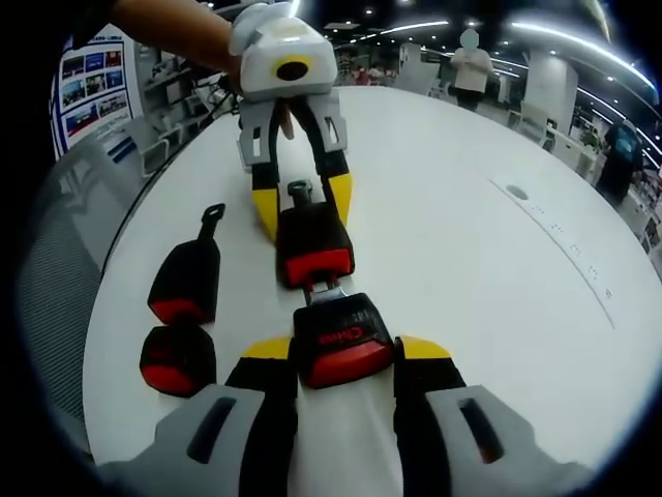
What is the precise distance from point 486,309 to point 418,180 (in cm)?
18.6

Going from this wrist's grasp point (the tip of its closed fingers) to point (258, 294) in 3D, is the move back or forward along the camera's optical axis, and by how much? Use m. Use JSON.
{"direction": "forward", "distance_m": 0.029}

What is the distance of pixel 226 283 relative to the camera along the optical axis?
16.2cm

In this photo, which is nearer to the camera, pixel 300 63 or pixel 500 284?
pixel 300 63

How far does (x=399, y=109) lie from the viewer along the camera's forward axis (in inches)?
25.44

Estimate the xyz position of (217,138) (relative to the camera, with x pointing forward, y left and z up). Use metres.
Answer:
(0.515, 0.354, 0.313)

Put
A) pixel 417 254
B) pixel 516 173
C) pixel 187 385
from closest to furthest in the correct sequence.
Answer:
pixel 187 385 → pixel 417 254 → pixel 516 173

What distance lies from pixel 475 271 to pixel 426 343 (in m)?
0.10

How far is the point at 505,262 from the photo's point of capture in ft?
0.53

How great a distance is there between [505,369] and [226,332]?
0.647 ft

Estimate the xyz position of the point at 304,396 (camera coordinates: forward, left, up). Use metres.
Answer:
(0.103, 0.020, -0.087)

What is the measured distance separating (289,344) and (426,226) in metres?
0.17

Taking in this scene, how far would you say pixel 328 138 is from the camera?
0.577 feet

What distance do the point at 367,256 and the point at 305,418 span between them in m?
0.13

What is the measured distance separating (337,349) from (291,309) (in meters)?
0.06

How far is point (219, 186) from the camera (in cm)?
28.3

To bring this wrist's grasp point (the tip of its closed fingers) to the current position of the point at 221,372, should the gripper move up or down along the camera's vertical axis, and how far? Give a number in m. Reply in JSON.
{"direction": "down", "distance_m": 0.021}

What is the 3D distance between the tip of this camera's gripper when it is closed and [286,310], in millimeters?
48

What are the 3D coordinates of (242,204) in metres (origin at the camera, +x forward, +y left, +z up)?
(0.243, 0.116, 0.049)

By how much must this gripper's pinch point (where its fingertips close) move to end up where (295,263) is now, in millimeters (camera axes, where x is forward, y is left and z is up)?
(17, 33, 50)

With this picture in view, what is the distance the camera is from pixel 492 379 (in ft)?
0.31

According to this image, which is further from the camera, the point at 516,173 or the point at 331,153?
the point at 516,173

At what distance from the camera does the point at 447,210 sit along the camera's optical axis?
218 mm

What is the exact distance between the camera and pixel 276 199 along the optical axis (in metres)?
0.17

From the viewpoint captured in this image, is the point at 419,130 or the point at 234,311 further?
the point at 419,130

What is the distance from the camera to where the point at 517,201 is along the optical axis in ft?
0.77

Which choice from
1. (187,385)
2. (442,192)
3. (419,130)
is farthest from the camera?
(419,130)
